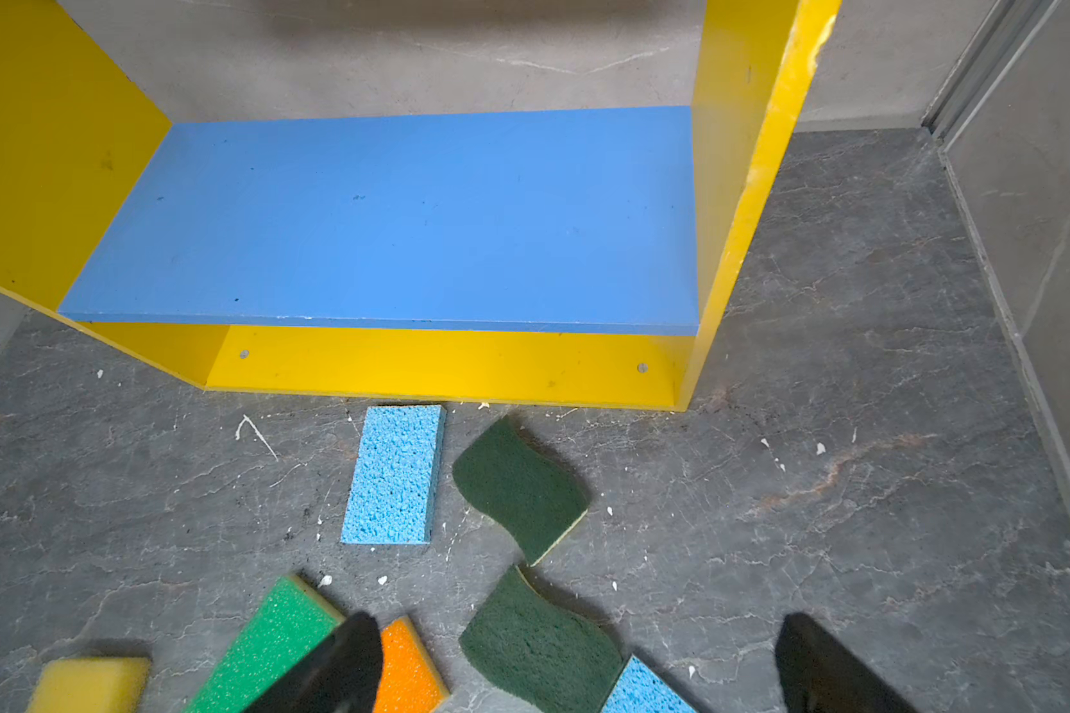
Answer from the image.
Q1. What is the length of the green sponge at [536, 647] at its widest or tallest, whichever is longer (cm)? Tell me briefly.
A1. About 11 centimeters.

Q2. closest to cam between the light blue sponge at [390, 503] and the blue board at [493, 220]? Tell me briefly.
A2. The blue board, by the look of it.

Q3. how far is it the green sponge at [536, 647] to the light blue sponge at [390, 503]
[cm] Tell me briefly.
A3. About 17 centimeters apart.

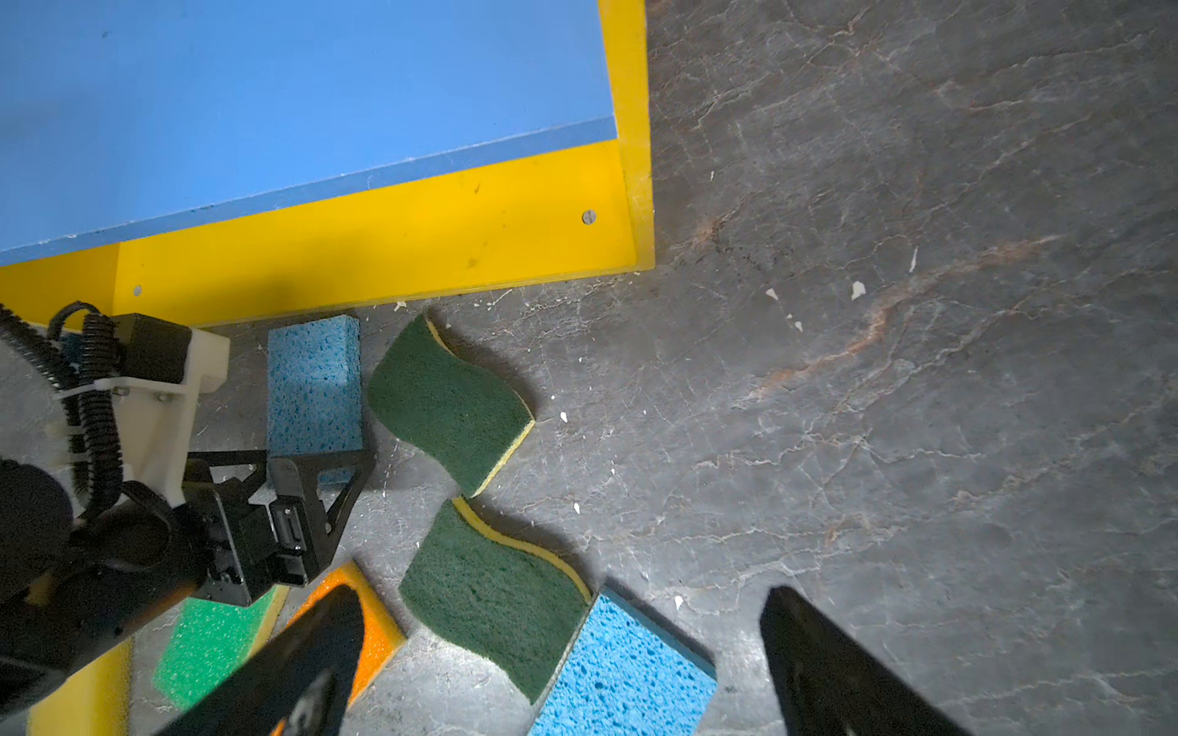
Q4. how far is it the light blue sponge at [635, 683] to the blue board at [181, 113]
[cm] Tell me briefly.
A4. About 37 centimeters apart.

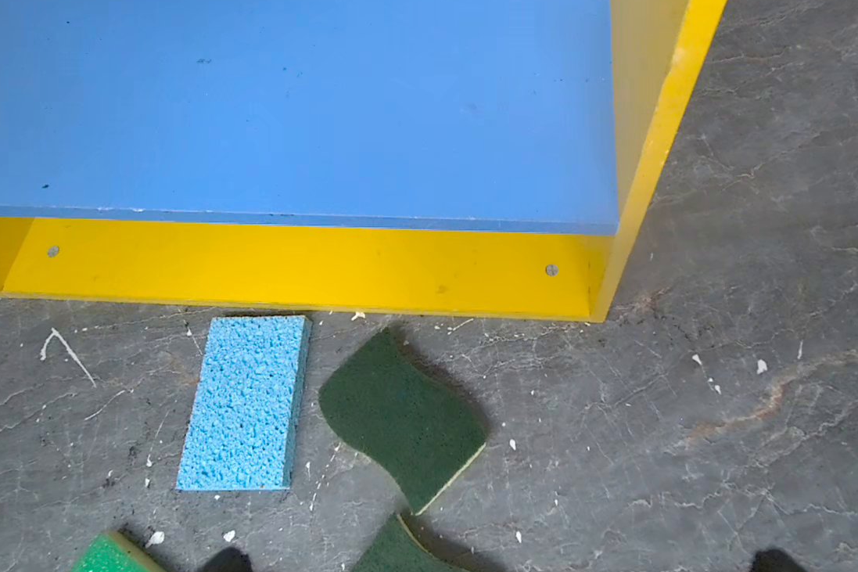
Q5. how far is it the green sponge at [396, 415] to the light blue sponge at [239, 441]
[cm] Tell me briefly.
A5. About 12 centimeters apart.

